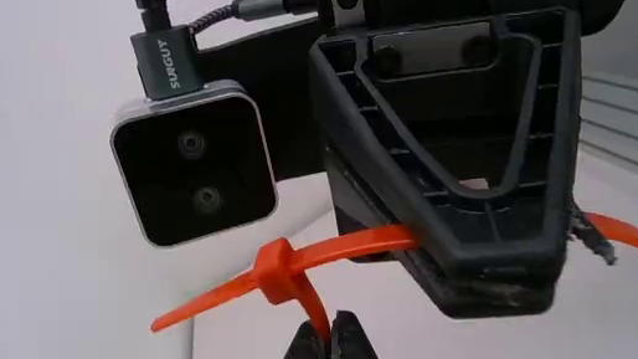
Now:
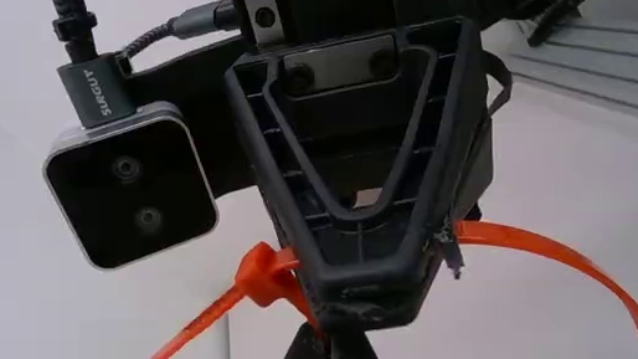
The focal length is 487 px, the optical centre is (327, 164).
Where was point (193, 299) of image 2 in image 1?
[160, 300]
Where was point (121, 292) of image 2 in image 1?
[89, 284]
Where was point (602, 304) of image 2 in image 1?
[578, 344]
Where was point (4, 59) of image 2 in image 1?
[0, 31]
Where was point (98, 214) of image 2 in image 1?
[148, 193]
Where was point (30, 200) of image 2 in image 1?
[7, 179]
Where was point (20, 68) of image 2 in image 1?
[15, 43]
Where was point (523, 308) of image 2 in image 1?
[499, 341]
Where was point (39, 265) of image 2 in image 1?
[9, 246]
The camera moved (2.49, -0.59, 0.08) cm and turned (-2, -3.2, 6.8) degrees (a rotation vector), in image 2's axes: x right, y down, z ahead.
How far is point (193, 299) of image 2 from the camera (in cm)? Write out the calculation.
Same point in image 1: (160, 300)
Lens distortion: small
Without the rotation = (160, 300) rotated by (2, 3.2, -6.8) degrees = (207, 296)
Shift in x = 207 − 193 = 14 px
Pixels from centre = 207 − 327 = -120 px
Depth = (focal length × move right − pixels from centre × move ahead) / shift = (487 × 2.49 − (-120) × 0.08) / 14 = (1212.63 − (-9.6)) / 14 = 1222.23 / 14 = 87.3 cm
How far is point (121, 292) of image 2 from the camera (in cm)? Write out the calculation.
Same point in image 1: (89, 284)
Lens distortion: small
Without the rotation = (89, 284) rotated by (2, 3.2, -6.8) degrees = (138, 288)
Shift in x = 138 − 121 = 17 px
Pixels from centre = 138 − 327 = -189 px
Depth = (focal length × move right − pixels from centre × move ahead) / shift = (487 × 2.49 − (-189) × 0.08) / 17 = (1212.63 − (-15.12)) / 17 = 1227.75 / 17 = 72.2 cm
